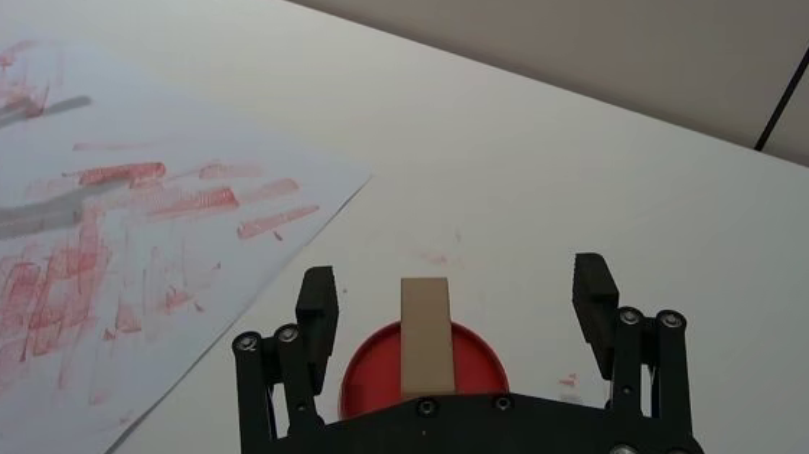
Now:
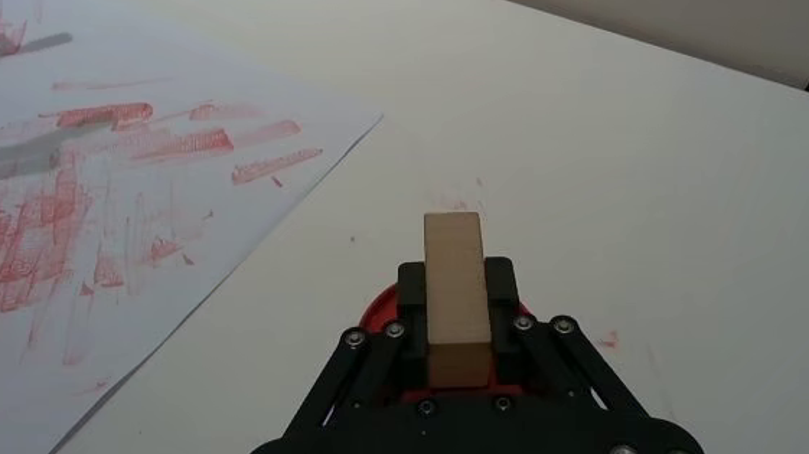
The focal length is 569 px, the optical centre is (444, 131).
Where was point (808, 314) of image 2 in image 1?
[746, 356]
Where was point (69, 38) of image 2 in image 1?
[88, 100]
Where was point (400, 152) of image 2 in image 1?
[388, 208]
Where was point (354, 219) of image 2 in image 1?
[346, 270]
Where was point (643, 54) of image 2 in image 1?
[609, 115]
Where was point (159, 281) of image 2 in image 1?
[173, 327]
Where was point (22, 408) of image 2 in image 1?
[55, 442]
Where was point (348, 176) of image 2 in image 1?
[341, 231]
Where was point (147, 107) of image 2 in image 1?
[161, 166]
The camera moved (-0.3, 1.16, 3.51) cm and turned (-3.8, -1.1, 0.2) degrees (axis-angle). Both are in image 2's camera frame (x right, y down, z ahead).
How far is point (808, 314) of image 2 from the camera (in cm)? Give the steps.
Match in image 1: (746, 356)
Lens distortion: small
With the camera's turn undone = (746, 356) rotated by (3.8, 1.1, -0.2) degrees = (754, 314)
Disparity in x = 754 - 808 = -54 px
Pixels from centre = 754 - 444 = 310 px
Depth = (focal length · move right - pixels from centre · move ahead) / disparity = (569 · (-0.3) - 310 · 3.51) / (-54) = (-170.7 - 1088.1) / (-54) = -1258.8 / (-54) = 23.3 cm
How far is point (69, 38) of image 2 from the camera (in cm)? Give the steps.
Match in image 1: (88, 100)
Lens distortion: small
With the camera's turn undone = (88, 100) rotated by (3.8, 1.1, -0.2) degrees = (101, 64)
Disparity in x = 101 - 69 = 32 px
Pixels from centre = 101 - 444 = -343 px
Depth = (focal length · move right - pixels from centre · move ahead) / disparity = (569 · (-0.3) - (-343) · 3.51) / 32 = (-170.7 - (-1203.93)) / 32 = 1033.23 / 32 = 32.3 cm
